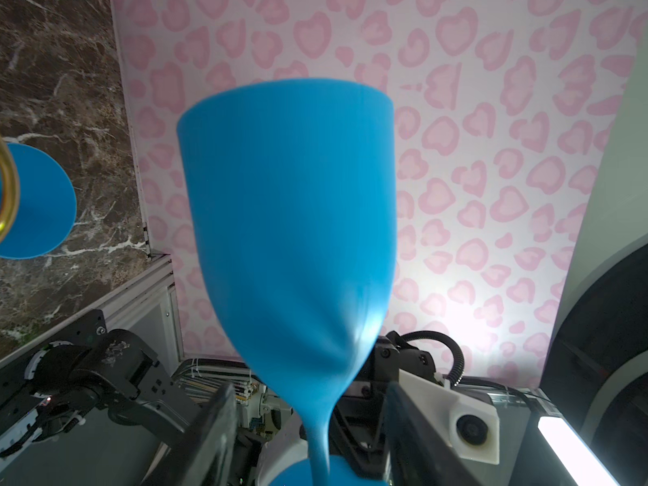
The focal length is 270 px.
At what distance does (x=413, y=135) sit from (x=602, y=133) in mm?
352

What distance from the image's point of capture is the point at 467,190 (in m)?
0.595

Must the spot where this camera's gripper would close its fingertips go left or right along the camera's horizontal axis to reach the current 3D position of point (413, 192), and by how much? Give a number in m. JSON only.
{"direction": "right", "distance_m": 0.196}

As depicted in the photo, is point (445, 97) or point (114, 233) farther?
point (445, 97)

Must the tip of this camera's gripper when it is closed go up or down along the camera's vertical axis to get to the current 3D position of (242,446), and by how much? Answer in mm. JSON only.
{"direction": "down", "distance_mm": 269}

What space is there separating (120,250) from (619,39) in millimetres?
970

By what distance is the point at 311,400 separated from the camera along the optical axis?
9.7 cm

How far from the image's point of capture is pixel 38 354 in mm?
349

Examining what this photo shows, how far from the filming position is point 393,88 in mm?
543

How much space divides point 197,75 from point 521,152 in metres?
0.678

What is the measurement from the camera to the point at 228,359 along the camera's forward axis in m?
0.746

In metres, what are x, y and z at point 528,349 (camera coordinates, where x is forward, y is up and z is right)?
(0.687, -0.242, 0.492)

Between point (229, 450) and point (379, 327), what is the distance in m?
0.059

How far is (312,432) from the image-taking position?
0.104 metres

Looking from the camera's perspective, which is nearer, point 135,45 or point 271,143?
point 271,143

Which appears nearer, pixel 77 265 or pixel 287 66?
pixel 77 265

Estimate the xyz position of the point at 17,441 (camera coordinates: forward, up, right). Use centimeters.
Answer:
(33.5, -24.4, -40.4)

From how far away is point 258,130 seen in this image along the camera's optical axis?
2.90 inches

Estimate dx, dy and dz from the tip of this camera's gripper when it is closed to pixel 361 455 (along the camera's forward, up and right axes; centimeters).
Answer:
(6.7, -6.7, 2.7)

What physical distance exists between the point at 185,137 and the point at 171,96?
61.5 centimetres

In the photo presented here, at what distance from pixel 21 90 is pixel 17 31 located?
6.5cm

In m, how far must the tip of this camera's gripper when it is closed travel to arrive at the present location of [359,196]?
0.066

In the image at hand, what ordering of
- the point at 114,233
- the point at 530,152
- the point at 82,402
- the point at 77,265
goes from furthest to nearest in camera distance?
the point at 530,152
the point at 114,233
the point at 77,265
the point at 82,402

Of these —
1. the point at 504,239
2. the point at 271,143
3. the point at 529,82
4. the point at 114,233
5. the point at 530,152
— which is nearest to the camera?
the point at 271,143

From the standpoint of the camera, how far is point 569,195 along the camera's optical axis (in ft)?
1.931

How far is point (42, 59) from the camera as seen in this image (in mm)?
349

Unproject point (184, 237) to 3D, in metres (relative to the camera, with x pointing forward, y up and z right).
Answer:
(0.651, 0.012, -0.345)
